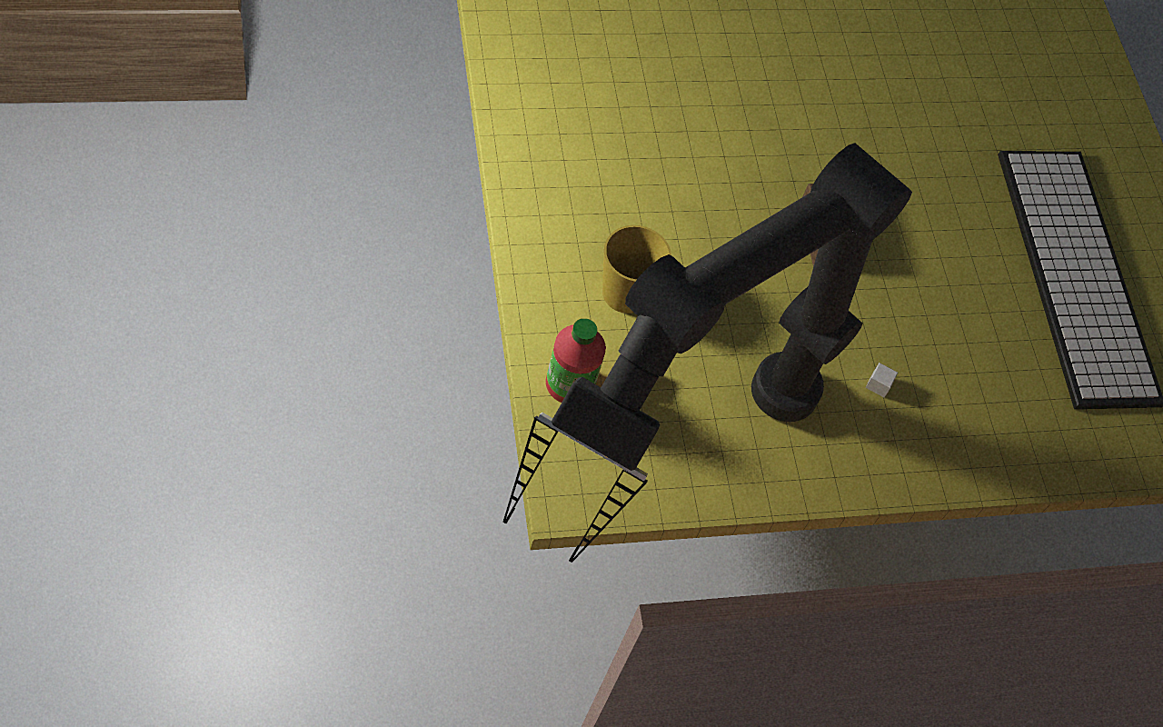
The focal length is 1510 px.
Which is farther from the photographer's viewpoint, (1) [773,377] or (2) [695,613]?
(1) [773,377]

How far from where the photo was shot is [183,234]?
278.4 centimetres

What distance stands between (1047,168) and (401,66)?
4.498 feet

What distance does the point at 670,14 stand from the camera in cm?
231.7

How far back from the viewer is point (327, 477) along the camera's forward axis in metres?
2.58

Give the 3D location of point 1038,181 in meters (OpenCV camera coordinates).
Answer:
(0.673, -0.268, 2.229)

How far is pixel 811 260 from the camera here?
2.12 metres

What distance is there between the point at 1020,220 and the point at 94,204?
1648 mm

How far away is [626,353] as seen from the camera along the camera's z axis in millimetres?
1527

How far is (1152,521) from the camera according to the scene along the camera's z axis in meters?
2.77

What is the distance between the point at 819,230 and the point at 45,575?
1500mm

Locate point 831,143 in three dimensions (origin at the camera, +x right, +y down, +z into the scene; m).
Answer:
(0.369, -0.325, 2.232)

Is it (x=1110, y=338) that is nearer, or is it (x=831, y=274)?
(x=831, y=274)

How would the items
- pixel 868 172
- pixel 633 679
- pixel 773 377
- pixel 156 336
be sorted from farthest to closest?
pixel 156 336 → pixel 773 377 → pixel 868 172 → pixel 633 679

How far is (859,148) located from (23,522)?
62.43 inches

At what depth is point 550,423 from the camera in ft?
5.10

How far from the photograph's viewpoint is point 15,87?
2.84 meters
